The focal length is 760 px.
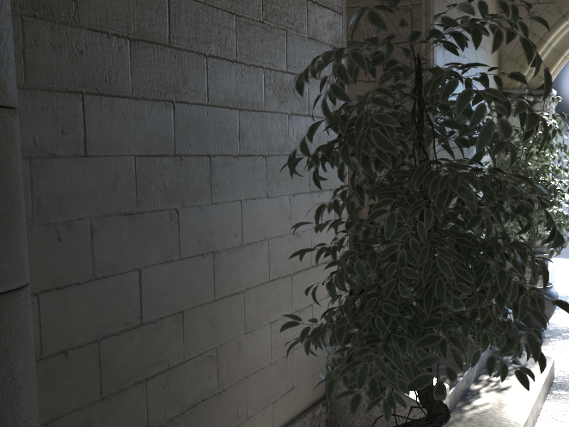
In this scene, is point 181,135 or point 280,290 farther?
point 280,290

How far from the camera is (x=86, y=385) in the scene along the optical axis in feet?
5.57

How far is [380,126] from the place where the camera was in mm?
1939

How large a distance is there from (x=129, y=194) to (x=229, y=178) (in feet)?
1.53

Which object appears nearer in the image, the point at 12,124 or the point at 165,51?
the point at 12,124

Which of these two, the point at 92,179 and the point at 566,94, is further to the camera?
the point at 566,94

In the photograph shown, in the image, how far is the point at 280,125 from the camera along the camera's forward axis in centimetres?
255

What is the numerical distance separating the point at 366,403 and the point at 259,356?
2.07 feet

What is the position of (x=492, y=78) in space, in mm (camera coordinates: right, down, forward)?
(1588, -1032, 5792)

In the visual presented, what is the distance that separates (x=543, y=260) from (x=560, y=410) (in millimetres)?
1838

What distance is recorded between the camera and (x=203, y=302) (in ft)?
6.98

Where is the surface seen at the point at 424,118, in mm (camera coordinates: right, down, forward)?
(382, -258, 2078)

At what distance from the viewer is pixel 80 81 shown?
1.69 metres

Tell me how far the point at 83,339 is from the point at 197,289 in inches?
18.0

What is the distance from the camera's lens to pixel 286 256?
260 cm

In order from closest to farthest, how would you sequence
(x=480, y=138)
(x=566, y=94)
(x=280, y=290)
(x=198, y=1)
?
(x=480, y=138) → (x=198, y=1) → (x=280, y=290) → (x=566, y=94)

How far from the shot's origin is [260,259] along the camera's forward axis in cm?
243

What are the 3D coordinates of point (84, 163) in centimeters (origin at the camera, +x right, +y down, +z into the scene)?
(-43, -11, 170)

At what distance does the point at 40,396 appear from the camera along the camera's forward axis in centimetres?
158

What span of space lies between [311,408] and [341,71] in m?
1.44

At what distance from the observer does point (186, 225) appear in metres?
2.05

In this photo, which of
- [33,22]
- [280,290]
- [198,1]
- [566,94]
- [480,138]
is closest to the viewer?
[33,22]

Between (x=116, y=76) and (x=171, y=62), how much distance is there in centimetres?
23
